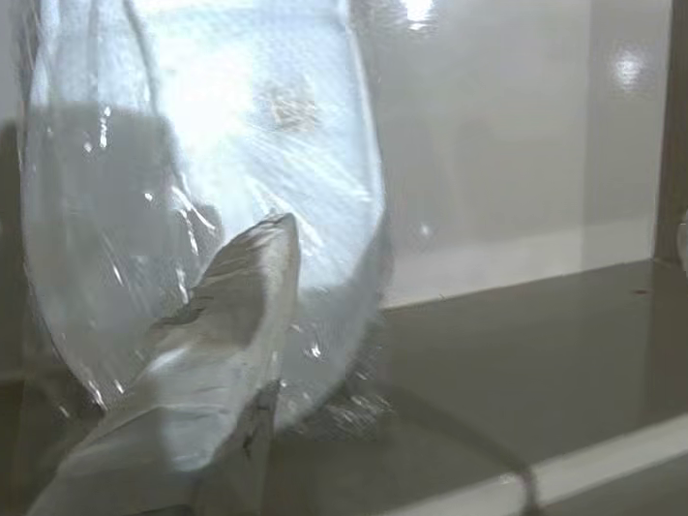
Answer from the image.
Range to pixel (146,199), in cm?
About 19.7 centimetres
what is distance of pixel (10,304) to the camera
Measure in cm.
About 29.3 centimetres
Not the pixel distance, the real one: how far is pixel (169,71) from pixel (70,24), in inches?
About 1.1 inches
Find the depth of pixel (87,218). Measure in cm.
About 19.5 centimetres
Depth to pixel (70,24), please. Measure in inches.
About 7.5 inches
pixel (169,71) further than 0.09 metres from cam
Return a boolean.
True
